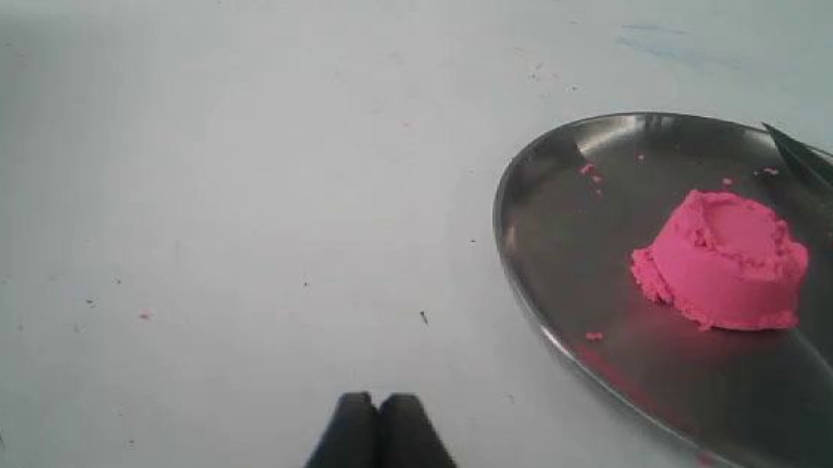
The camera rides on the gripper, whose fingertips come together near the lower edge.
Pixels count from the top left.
<question>How much reach is still needed along the approach axis to get level with the plate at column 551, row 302, in cm?</question>
<answer>19.6cm</answer>
<question>Where does the plate sit laterally compared with the fingertips, in cm?</question>
<answer>7.8cm right</answer>
<question>How much do the fingers need to go left or right to get in line with the pink dough, in cm?</question>
<answer>14.8cm right</answer>
